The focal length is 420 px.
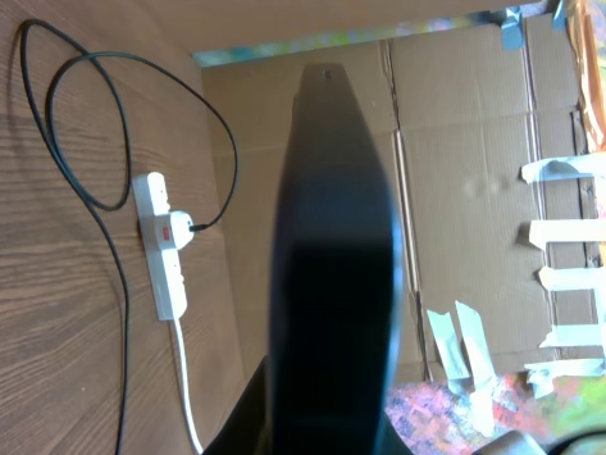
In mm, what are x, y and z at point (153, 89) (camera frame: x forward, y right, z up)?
(662, -241, 222)

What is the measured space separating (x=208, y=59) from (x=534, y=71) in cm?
74.3

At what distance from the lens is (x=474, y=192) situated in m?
0.966

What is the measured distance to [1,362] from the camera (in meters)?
0.299

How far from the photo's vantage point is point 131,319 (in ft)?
1.633

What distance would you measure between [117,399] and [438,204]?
776 millimetres

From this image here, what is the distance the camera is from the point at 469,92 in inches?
37.33

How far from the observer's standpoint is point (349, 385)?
2.22 inches

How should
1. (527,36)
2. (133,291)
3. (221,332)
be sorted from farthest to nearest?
1. (527,36)
2. (221,332)
3. (133,291)

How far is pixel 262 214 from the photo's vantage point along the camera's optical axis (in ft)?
3.256

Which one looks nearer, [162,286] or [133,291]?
[133,291]

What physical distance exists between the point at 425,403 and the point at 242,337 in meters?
0.472

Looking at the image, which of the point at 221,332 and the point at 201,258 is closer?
the point at 201,258

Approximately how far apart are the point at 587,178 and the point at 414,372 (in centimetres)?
59.8

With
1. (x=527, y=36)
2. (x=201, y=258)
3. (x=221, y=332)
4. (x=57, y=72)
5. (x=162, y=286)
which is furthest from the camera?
(x=527, y=36)

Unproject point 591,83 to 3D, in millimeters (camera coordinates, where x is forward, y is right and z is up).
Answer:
(934, 643, 320)

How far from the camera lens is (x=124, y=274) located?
0.498m

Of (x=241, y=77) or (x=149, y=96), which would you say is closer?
(x=149, y=96)

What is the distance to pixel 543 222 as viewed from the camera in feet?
3.165

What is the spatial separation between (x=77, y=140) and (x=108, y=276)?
0.150 metres

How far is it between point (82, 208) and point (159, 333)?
222 millimetres

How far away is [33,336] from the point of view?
33.4 cm

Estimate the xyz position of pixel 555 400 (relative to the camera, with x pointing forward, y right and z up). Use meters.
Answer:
(0.997, 0.603, -0.414)
